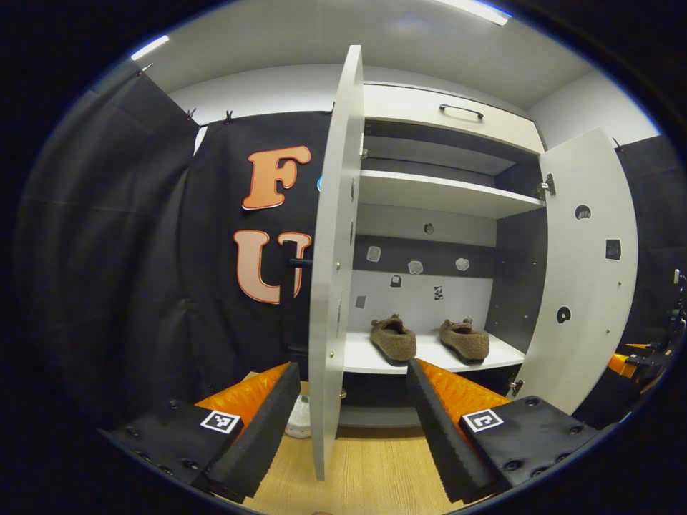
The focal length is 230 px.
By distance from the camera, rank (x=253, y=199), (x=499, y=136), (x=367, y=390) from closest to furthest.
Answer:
(x=499, y=136) < (x=367, y=390) < (x=253, y=199)

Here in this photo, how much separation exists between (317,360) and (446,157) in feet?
2.519

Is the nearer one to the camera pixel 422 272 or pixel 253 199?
pixel 422 272

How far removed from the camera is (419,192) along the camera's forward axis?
576 millimetres

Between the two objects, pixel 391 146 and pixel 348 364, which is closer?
pixel 348 364

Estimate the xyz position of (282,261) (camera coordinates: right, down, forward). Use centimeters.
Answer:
(-25.2, 1.8, 91.8)

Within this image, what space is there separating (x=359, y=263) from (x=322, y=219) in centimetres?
58.2

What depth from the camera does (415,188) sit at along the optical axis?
0.545 m

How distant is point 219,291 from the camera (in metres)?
0.963

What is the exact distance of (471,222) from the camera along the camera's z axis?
2.317ft

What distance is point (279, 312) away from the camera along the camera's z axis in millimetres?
934

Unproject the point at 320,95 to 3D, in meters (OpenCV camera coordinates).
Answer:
(-0.135, -0.984, 0.930)

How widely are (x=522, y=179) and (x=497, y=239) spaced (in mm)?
272

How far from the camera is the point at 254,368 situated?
0.974 meters

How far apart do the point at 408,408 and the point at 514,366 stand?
354 millimetres

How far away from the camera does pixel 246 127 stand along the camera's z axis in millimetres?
935

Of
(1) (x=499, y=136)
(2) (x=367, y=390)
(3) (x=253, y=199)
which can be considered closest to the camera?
(1) (x=499, y=136)

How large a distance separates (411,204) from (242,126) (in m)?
0.989

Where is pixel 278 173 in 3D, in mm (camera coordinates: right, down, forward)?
(-289, -418, 915)

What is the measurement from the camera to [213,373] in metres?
0.884

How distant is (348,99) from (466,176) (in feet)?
2.424

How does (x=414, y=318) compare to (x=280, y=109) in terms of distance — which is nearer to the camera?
(x=414, y=318)

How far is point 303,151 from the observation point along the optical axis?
0.914 m
